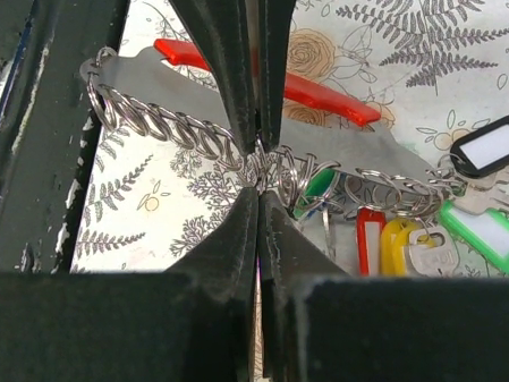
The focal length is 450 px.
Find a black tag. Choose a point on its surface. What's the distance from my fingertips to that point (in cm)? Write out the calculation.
Where the fingertips would meet: at (259, 201), depth ≈ 14.9 cm
Black tag: at (500, 143), depth ≈ 21.4 cm
Ahead = object depth - fingertip depth = 21.4 - 14.9 = 6.5 cm
Right of the fingertips ≈ 11.7 cm
Down from the fingertips ≈ -2.0 cm
Distance = √(ahead² + right² + down²) = √(6.5² + 11.7² + (-2.0)²) = 13.5 cm
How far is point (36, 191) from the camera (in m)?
0.242
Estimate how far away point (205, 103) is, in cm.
17.8
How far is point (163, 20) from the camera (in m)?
0.280
